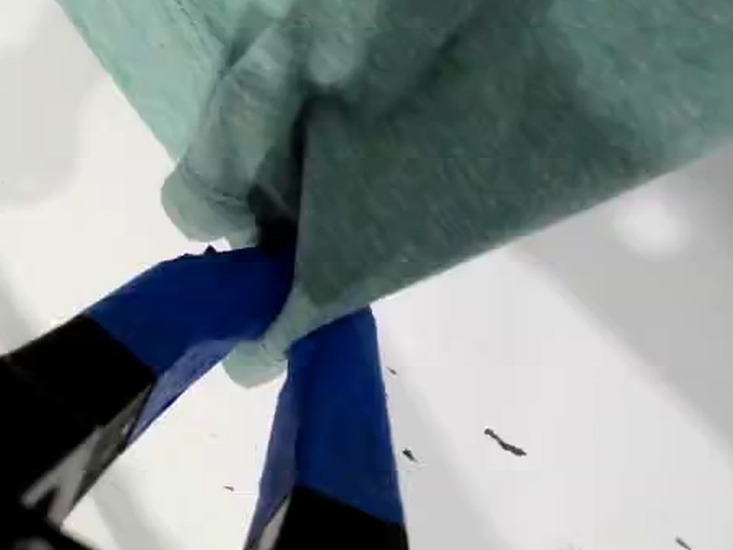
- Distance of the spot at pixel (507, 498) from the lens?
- ~22.3 centimeters
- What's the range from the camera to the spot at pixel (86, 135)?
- ~23.7 centimeters
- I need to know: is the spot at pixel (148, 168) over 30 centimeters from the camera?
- no
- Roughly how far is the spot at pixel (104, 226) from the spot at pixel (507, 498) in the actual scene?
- ~15.1 centimeters
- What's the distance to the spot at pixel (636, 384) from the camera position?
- ~18.5 centimeters
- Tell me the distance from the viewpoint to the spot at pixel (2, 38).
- ~23.4 centimeters
